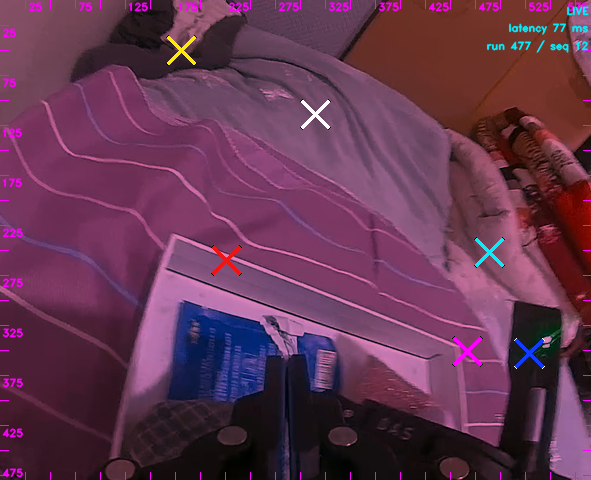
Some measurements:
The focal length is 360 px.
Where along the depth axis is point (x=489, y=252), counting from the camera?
654 millimetres.
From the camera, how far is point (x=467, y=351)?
357 millimetres.
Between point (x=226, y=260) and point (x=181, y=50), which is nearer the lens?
Point (x=226, y=260).
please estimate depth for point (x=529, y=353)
128 millimetres.
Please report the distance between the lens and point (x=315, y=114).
538 millimetres.
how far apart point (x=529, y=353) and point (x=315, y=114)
484 millimetres.
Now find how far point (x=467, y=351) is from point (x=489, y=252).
373 millimetres.
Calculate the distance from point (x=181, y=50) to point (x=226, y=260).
503 millimetres.
